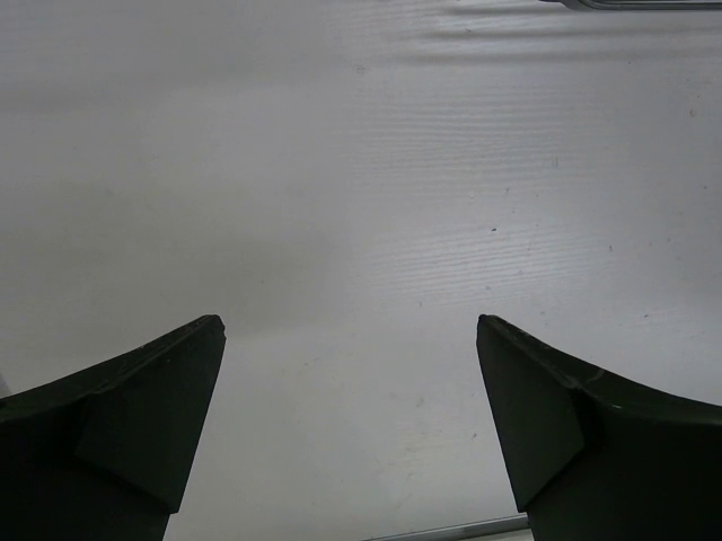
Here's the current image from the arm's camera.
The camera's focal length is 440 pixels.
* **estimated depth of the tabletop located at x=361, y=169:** 26 centimetres
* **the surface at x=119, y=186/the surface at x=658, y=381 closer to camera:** the surface at x=119, y=186
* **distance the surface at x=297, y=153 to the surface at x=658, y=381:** 34 centimetres
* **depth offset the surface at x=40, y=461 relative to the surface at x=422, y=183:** -20 centimetres
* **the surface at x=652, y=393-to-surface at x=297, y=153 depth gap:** 17 centimetres
